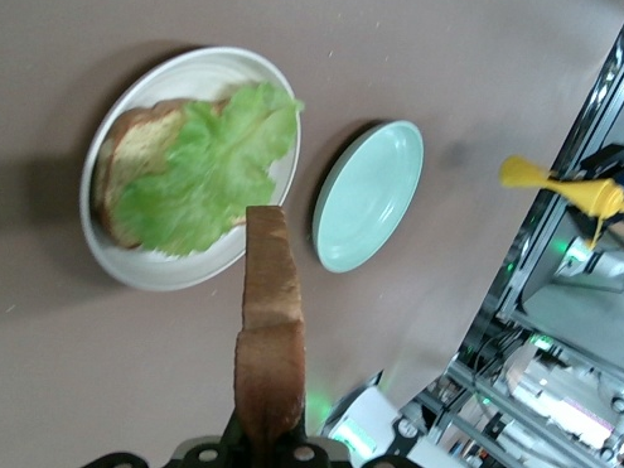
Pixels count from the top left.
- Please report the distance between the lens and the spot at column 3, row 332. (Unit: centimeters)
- about 33.9 centimeters
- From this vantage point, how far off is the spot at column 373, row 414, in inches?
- about 38.2 inches
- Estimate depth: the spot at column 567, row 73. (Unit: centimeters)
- about 107.8 centimeters
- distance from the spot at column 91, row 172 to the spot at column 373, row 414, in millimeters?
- about 812 millimeters
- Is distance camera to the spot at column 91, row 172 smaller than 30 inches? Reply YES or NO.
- YES
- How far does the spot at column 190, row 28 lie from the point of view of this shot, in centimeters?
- about 33.6 centimeters
